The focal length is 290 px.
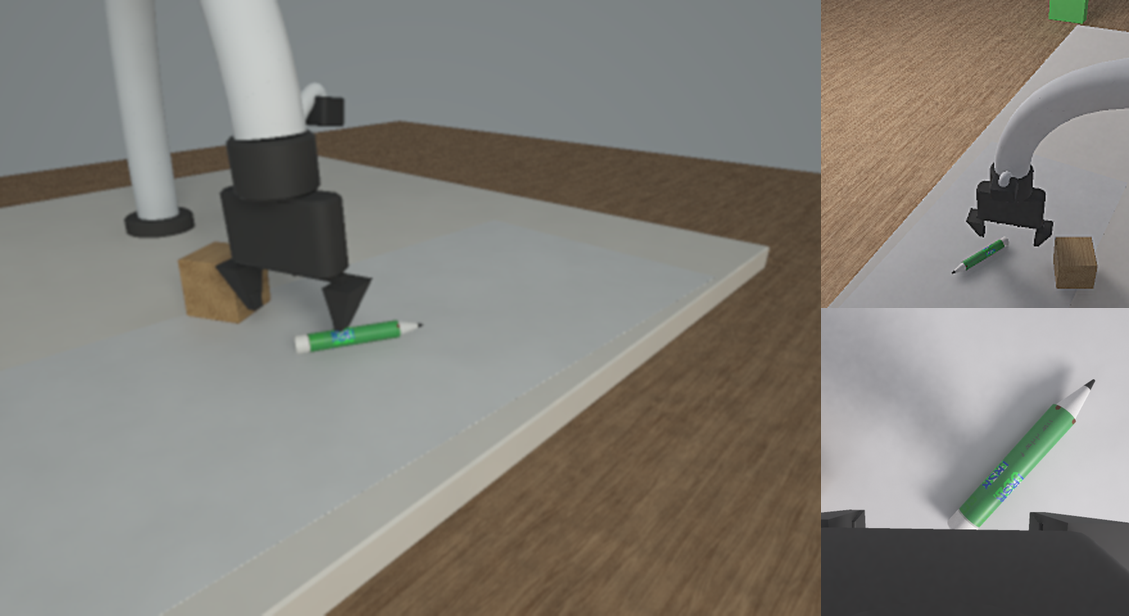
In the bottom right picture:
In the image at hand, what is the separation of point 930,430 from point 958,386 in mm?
31

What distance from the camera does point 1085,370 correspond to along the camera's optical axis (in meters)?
0.179

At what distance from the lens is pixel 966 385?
17.2 cm

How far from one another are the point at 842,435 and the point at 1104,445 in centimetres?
15.6

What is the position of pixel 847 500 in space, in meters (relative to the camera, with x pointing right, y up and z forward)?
(-0.078, -0.024, 0.172)

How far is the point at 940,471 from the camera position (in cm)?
17.7

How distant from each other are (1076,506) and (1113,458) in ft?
0.118

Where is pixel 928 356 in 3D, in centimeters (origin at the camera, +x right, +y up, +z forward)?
(-2.7, 6.1, 16.7)

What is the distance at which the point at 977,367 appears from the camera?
0.172 meters

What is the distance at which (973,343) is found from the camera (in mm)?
170

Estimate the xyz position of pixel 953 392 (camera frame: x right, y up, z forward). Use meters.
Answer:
(-0.013, 0.041, 0.172)

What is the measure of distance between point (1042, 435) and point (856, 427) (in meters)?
0.106

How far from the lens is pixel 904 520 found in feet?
0.584

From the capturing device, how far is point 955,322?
167 mm

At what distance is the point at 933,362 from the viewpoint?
0.552ft

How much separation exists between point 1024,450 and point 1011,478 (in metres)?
0.017

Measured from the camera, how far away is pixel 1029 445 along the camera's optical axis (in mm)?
166
